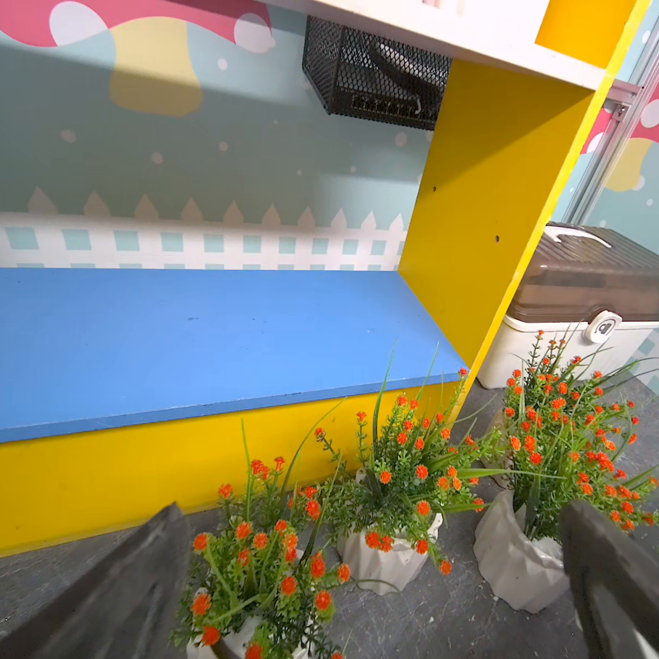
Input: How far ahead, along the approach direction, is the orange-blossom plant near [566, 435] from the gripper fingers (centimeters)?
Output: Around 16.6 centimeters to go.
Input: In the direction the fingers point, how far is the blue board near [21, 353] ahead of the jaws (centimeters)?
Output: Close to 18.4 centimeters.
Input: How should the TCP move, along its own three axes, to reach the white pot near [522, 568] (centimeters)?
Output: Measured from the fingertips in the gripper frame, the white pot near [522, 568] lies 13.5 centimeters to the right, 24.9 centimeters down and 13.8 centimeters forward.
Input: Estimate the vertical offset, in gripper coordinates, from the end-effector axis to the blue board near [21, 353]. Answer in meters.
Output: For the arm to point straight at the blue board near [21, 353], its up/down shift in gripper coordinates is 0.064 meters down.
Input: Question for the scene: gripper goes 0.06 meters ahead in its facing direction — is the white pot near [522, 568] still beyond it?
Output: yes
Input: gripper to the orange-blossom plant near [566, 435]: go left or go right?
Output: From what I can see, right.
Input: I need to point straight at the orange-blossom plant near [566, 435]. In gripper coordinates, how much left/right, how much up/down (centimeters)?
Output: The gripper should go 15.9 centimeters to the right and 12.7 centimeters down.
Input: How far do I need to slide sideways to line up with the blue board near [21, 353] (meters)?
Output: Around 0.275 meters to the left.
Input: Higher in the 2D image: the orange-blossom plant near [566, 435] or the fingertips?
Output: The orange-blossom plant near [566, 435] is higher in the 2D image.
